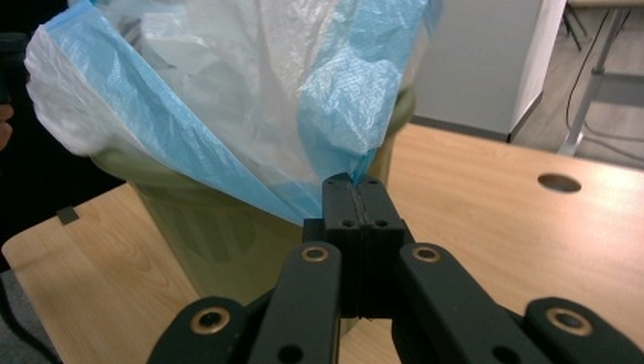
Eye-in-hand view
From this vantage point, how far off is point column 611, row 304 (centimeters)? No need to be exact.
29
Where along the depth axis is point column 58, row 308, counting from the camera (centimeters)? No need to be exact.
33
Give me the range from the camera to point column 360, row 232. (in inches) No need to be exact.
3
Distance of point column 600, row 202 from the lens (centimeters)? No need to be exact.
40
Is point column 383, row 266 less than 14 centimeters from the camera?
Yes
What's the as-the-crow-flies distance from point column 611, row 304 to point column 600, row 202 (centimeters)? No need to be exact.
17
